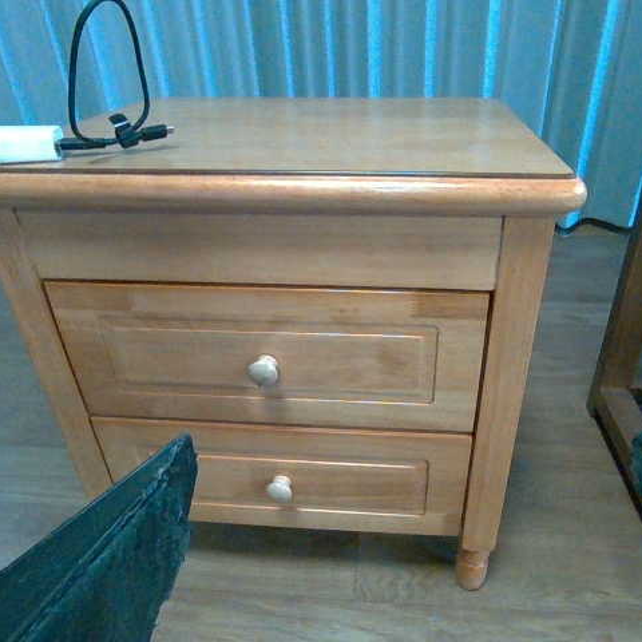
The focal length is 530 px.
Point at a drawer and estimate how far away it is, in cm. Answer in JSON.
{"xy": [371, 360], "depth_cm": 45.8}
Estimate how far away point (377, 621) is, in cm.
60.7
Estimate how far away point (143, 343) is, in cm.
46.8
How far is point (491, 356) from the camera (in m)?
0.44
